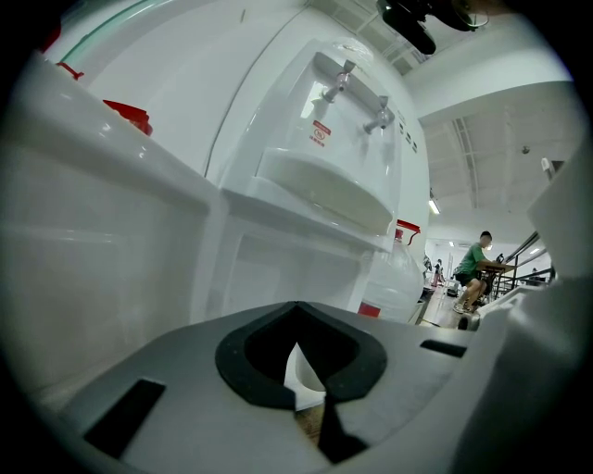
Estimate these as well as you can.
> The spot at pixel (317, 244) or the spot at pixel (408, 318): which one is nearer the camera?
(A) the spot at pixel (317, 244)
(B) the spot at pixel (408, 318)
A
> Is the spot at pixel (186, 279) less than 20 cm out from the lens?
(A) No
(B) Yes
B
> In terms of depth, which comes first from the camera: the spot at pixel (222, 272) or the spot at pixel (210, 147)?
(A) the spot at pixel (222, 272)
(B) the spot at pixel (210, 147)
A
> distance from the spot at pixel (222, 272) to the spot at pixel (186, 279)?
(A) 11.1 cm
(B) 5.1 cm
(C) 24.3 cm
B
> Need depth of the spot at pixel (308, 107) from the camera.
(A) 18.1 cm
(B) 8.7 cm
A
